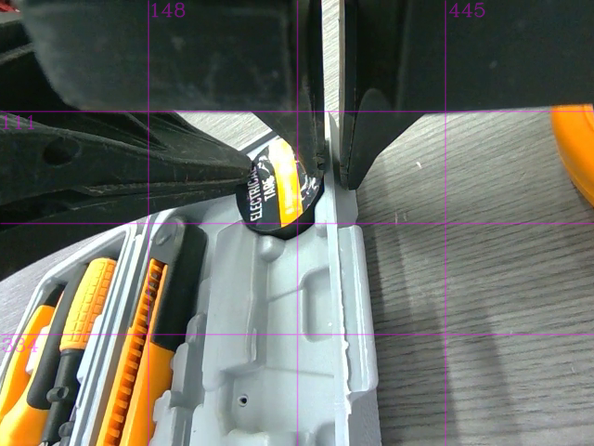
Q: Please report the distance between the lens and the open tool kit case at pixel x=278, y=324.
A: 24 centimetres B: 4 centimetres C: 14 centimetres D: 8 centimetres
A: C
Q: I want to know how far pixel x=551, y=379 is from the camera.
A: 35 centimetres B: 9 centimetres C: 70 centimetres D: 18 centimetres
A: B
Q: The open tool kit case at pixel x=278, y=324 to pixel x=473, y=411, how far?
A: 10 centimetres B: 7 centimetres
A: B
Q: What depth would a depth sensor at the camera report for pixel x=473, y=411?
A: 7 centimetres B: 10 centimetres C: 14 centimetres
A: B
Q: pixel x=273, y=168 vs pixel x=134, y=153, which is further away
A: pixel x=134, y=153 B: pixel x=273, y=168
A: B
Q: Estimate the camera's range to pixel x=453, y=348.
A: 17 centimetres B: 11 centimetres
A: B
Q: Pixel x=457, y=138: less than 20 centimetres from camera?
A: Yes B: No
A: A
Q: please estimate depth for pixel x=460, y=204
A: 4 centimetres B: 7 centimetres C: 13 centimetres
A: C
